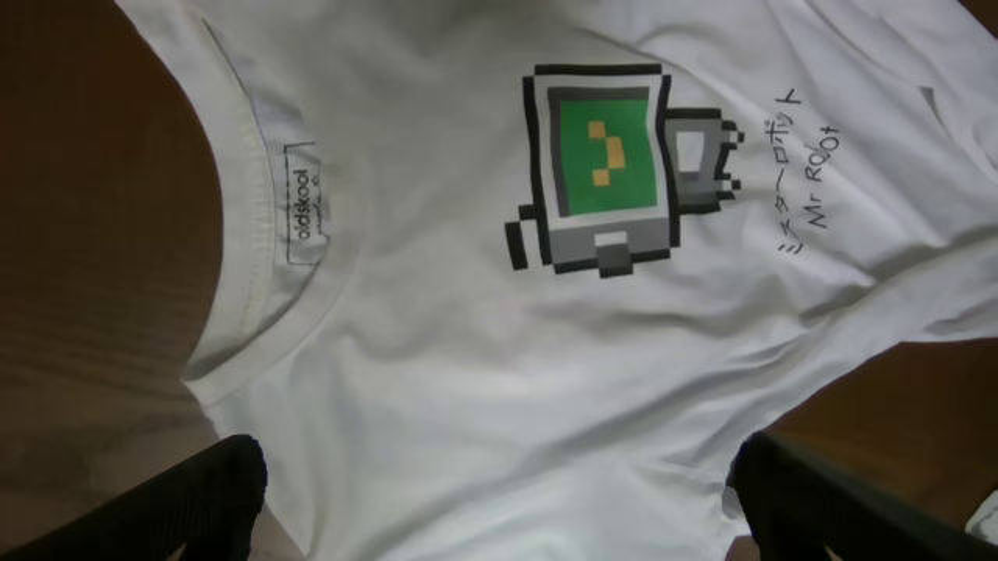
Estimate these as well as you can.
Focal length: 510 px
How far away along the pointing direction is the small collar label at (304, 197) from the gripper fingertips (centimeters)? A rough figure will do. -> 16 centimetres
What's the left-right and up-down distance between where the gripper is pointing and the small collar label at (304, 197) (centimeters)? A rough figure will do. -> Left: 9 centimetres, up: 0 centimetres
